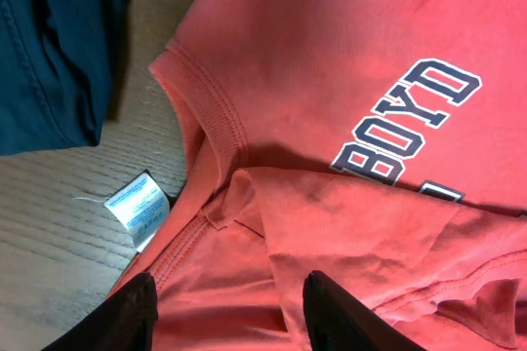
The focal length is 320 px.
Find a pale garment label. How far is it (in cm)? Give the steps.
Pixel: (138, 205)
Edges: (124, 225), (164, 195)
Span in the image = √((164 - 124)² + (225 - 195)²) = 50 px
Actual span ≈ 3.1 cm
Distance from the camera = focal length × actual span / span in the image = 320 × 3.1 / 50 = 19.8 cm
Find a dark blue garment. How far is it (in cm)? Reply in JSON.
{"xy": [20, 92], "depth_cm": 13.9}
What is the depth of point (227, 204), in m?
0.174
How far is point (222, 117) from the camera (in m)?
0.176
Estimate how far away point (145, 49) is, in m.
0.176
